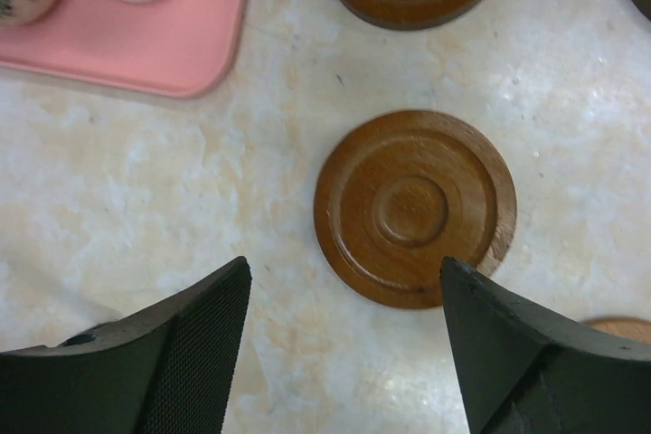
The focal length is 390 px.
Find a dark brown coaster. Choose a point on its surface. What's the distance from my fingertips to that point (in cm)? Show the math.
Where the fingertips would meet: at (344, 268), depth ≈ 14.9 cm
Dark brown coaster: at (416, 196), depth ≈ 21.7 cm
Forward = object depth - fingertip depth = 21.7 - 14.9 = 6.8 cm
Right of the fingertips ≈ 4.0 cm
Down from the fingertips ≈ -3.1 cm
Total distance = sqrt(forward^2 + right^2 + down^2) = sqrt(6.8^2 + 4.0^2 + (-3.1)^2) = 8.5 cm
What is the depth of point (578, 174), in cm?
20.4
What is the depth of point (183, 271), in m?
0.25
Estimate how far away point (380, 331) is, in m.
0.23
